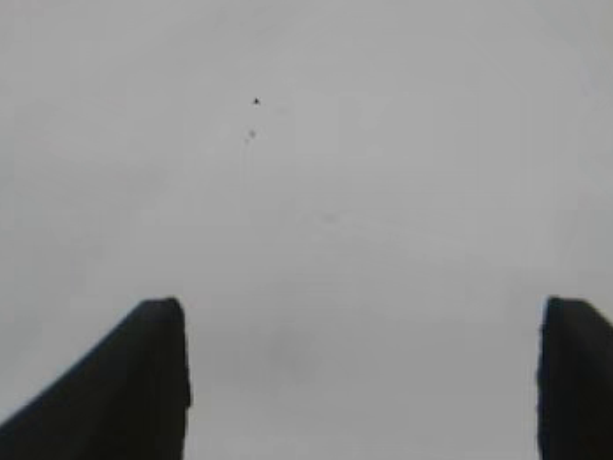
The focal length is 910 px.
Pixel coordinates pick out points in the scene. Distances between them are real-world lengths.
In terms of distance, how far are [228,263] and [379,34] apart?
0.138 meters

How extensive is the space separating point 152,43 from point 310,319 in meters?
0.163

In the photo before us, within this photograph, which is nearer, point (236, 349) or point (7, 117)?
point (236, 349)

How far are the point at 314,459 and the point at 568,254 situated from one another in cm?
12.8

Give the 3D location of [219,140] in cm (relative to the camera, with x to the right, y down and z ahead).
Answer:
(-3.8, -3.9, 40.0)

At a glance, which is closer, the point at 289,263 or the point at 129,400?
the point at 129,400

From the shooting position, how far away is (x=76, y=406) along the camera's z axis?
9.4cm

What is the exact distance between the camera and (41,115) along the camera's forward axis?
412mm

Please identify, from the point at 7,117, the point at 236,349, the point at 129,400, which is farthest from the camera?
the point at 7,117

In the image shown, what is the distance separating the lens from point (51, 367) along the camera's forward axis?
35.1 cm

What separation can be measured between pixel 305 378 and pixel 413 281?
5.7cm

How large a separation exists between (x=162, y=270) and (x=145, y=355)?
26.7cm

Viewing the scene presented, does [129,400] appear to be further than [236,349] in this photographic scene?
No

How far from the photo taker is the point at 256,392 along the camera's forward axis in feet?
1.120

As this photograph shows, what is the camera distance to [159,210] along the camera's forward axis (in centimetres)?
38.3

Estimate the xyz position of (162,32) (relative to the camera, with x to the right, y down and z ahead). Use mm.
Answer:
(-69, -94, 435)

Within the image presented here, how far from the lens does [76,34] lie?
43.7cm

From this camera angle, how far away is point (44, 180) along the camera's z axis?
0.394 metres

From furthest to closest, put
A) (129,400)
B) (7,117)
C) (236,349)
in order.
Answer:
(7,117) → (236,349) → (129,400)

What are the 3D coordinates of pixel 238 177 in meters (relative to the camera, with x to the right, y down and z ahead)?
(-0.029, -0.023, 0.390)

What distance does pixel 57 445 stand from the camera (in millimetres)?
87

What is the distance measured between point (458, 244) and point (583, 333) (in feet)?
0.858

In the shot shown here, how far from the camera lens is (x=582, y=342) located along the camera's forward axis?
105 millimetres
